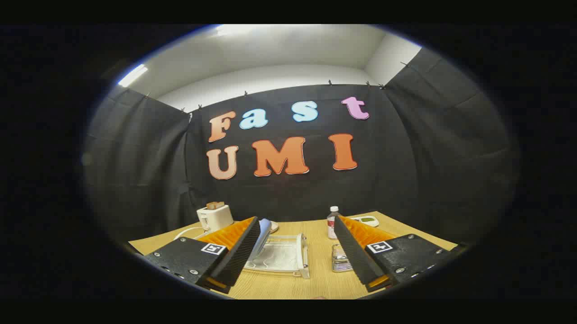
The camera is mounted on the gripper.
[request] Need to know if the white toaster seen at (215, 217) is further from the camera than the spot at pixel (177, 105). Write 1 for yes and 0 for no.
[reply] 0
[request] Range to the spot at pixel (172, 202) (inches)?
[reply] About 32.1 in from the camera.
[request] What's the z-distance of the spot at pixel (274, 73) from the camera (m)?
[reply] The camera is 1.321 m from the spot at pixel (274, 73).
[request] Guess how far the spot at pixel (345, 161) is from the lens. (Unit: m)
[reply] It's roughly 0.857 m from the lens.
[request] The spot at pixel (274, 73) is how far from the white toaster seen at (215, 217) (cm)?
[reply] I get 165.6 cm.
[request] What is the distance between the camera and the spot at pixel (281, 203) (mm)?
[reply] Around 871 mm.
